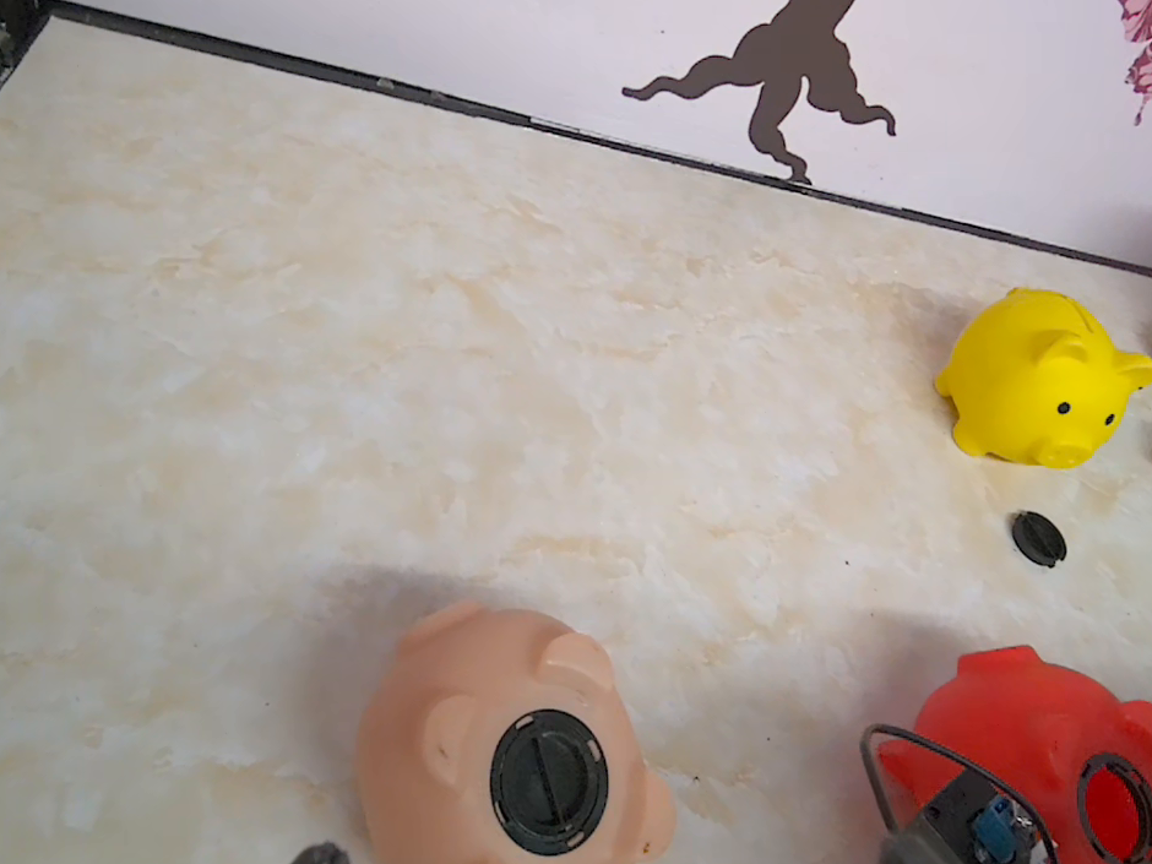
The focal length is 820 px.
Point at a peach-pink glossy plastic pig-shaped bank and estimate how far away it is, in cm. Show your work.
Pixel: (516, 800)
Edges: (370, 837), (627, 719)
Apparent size = √((627 − 370)² + (837 − 719)²) = 283 px
Physical size ≈ 9.7 cm
Depth = focal length × physical size / apparent size = 820 × 9.7 / 283 = 28.1 cm
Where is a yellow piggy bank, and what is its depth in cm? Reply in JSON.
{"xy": [1039, 381], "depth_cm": 52.4}
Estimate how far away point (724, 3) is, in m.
0.654
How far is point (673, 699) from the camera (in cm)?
41.8
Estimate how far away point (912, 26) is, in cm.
67.9
